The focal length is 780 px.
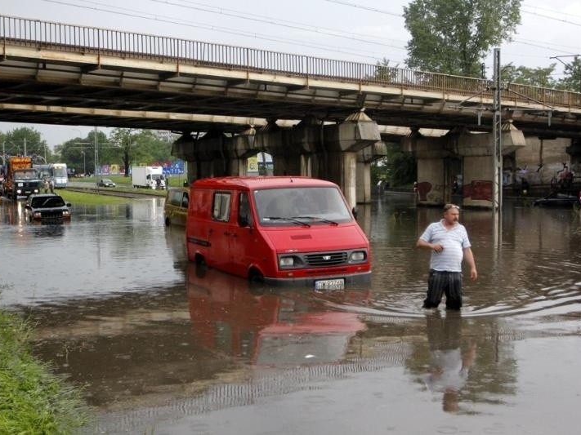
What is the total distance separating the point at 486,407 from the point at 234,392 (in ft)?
7.42

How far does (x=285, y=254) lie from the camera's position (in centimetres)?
1352

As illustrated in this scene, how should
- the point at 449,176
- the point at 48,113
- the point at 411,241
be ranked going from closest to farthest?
the point at 411,241
the point at 48,113
the point at 449,176

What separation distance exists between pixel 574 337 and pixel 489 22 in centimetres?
6656

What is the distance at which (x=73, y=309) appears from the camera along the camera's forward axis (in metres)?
12.2

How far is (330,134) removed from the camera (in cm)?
4411

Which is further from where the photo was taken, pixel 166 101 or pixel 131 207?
pixel 131 207

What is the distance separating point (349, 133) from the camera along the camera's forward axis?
42754mm

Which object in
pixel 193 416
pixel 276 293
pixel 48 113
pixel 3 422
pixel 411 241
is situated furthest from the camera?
pixel 48 113

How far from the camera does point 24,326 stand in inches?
397

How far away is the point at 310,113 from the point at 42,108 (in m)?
15.0

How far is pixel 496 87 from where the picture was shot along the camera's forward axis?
133 ft

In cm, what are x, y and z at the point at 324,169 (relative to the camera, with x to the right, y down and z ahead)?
(201, -282, 4551)

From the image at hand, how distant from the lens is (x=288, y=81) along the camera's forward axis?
1424 inches

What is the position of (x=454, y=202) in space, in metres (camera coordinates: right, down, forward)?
(14.56, -1.30, 69.22)

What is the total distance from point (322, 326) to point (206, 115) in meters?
42.4

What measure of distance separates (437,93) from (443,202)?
55.8 ft

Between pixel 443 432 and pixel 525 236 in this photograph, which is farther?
pixel 525 236

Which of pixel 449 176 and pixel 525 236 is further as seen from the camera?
pixel 449 176

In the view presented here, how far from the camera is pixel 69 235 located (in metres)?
28.2

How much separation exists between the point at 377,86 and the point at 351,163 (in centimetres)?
567

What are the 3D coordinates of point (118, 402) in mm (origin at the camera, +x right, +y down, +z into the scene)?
(-1524, 1639, 6844)

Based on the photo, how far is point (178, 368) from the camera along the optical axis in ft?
26.8
